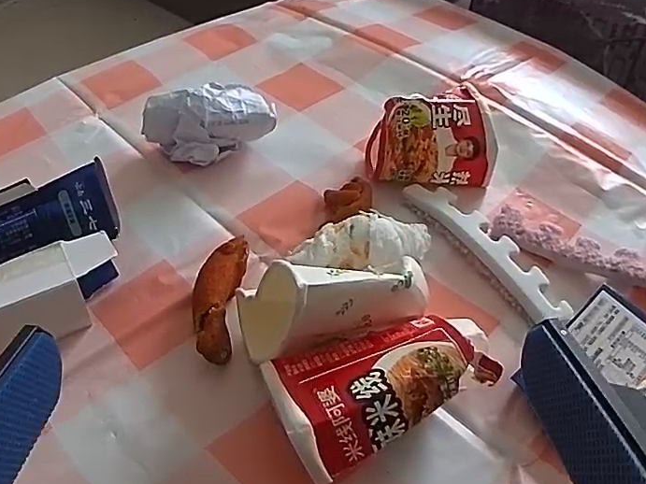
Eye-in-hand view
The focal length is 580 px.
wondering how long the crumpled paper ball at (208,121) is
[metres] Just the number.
0.092
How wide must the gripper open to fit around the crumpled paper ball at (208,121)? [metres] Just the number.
0.053
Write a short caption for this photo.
Food packaging, crumpled paper and other litter lie scattered on a checked tablecloth.
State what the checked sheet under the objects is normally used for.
Covering and protecting a table
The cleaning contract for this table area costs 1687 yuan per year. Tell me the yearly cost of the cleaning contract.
The cleaning contract costs 1687 yuan per year.
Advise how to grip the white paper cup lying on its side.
Gently, without crushing it
